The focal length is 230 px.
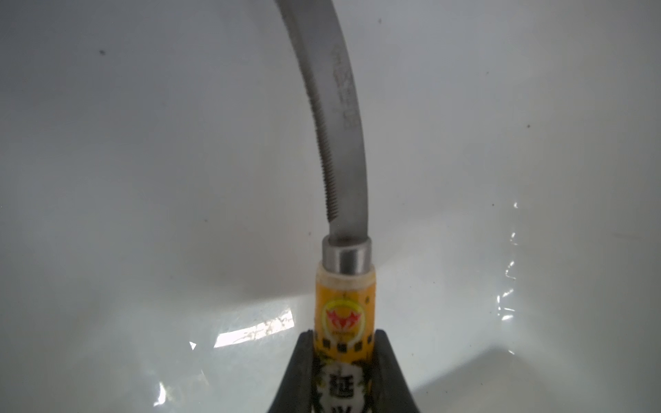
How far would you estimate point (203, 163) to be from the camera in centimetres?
8.9

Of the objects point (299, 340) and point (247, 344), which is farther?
point (247, 344)

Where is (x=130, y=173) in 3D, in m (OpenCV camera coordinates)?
(-0.073, -0.012, 0.083)

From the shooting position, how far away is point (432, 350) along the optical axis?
0.474 feet

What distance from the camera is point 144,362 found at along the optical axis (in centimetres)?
9.9

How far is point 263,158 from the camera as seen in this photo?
94mm

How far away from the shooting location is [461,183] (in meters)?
0.122

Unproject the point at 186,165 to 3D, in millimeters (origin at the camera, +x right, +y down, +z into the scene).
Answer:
(-55, -16, 87)

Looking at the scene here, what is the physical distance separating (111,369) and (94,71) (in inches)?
4.20

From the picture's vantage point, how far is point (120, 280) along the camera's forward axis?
0.293 feet

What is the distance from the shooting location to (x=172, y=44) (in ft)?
0.261

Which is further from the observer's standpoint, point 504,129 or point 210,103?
point 504,129

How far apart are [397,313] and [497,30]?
0.464 ft

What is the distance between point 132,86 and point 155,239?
51 millimetres

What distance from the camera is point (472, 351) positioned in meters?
0.153

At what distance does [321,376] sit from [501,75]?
0.144m

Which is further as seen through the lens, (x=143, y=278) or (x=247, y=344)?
(x=247, y=344)
